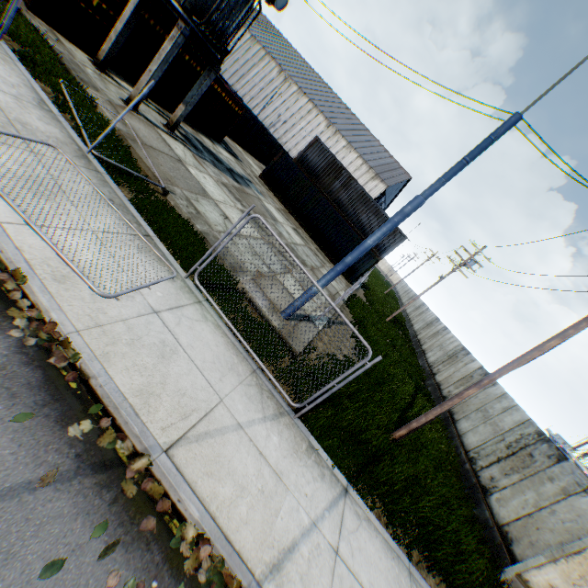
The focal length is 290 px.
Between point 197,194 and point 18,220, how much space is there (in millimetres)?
6912

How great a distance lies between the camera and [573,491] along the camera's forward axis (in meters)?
8.55

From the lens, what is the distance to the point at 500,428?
1248cm

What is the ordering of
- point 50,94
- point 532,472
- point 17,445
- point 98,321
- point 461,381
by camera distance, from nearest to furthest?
point 17,445 → point 98,321 → point 50,94 → point 532,472 → point 461,381

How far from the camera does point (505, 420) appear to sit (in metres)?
12.7

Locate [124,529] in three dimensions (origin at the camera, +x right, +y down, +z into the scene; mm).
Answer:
(-1707, 2373, 2961)

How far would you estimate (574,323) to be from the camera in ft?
24.2

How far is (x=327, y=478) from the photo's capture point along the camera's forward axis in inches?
220

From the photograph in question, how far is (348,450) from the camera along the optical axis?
703 centimetres

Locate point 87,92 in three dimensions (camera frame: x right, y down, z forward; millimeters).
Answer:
(-6309, -6168, 8992)

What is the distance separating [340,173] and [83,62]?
1959cm

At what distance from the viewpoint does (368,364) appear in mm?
5473

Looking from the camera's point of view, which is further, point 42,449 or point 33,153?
point 33,153

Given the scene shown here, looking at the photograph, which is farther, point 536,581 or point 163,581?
point 536,581

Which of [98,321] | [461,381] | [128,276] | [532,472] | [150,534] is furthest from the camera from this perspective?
[461,381]

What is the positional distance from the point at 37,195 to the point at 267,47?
211ft

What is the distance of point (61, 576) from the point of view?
245 centimetres

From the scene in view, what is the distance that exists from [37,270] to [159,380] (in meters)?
2.16

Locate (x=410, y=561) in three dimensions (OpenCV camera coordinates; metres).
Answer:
(2.31, 5.31, 5.83)

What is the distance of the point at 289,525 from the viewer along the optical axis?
13.9 ft

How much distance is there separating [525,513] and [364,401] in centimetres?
596

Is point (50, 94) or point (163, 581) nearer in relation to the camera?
point (163, 581)

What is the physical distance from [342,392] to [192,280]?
521 cm
